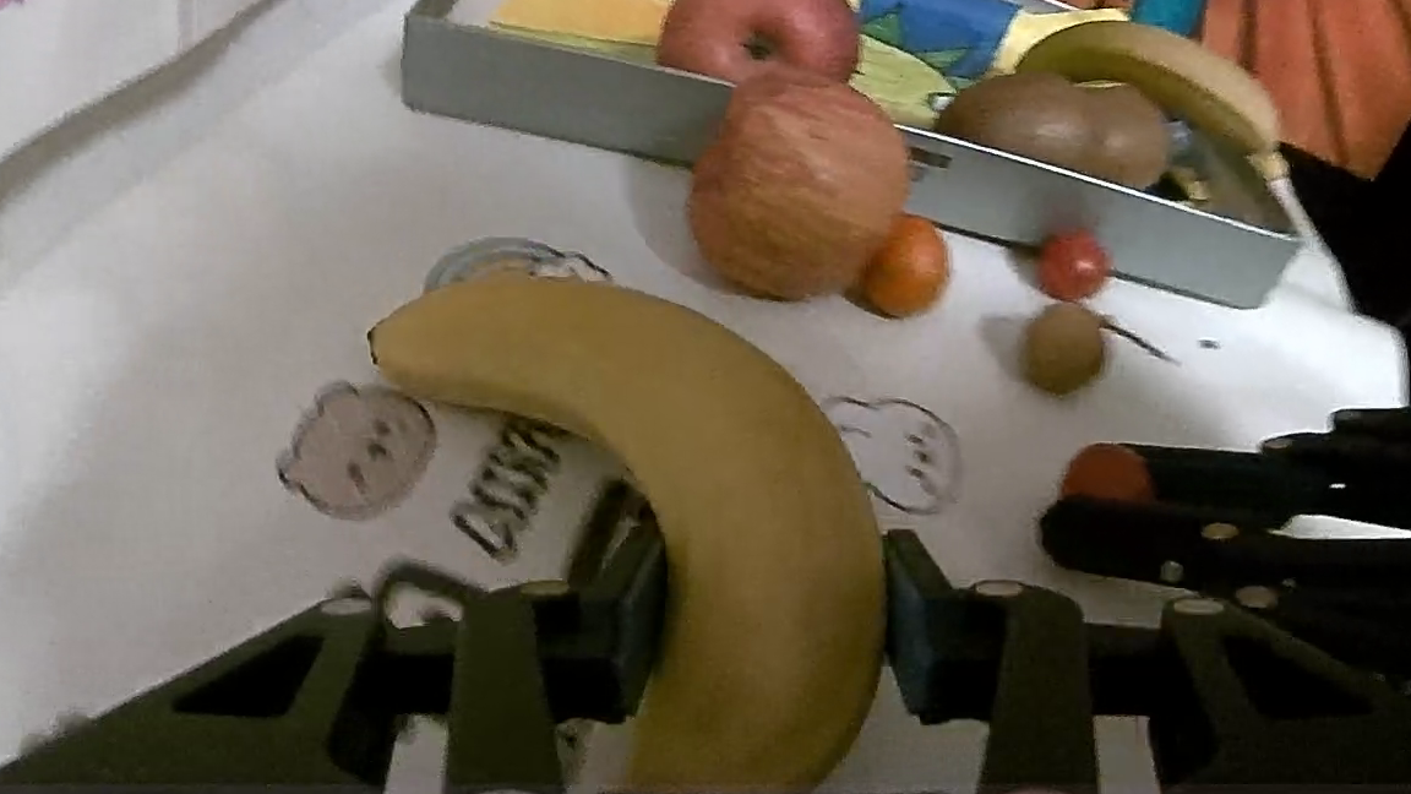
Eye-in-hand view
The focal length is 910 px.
Is the large mottled red-orange apple @ (800, 185) too wide to fit between gripper fingers that open to 0.1 metres? (yes/no)
=> No.
Seen from the wrist camera, is moving the large mottled red-orange apple @ (800, 185) toward the grey metal tray @ (1229, 251) a move to the right or to the left?
=> Right.
Image-space vertical direction of the red apple @ (746, 14) relative to the large mottled red-orange apple @ (800, 185): up or down?
=> Up.
The banana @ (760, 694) is fixed. To meet it, should the grey metal tray @ (1229, 251) go farther from the camera or closer to the camera? Reply with one of those two words.
=> Closer.
one word, left or right: which side of the banana is the grey metal tray @ (1229, 251) on in the picture?
=> Right.
Hey, can you tell me whether the large mottled red-orange apple @ (800, 185) is closer to the camera or farther from it than the banana?
=> Farther.
In terms of the image's left and right, which way does the grey metal tray @ (1229, 251) go to reach the red apple @ (746, 14)?
=> Left.
To get the banana over to the red apple @ (746, 14), would it have to move closer to the camera or farther from the camera?
=> Farther.
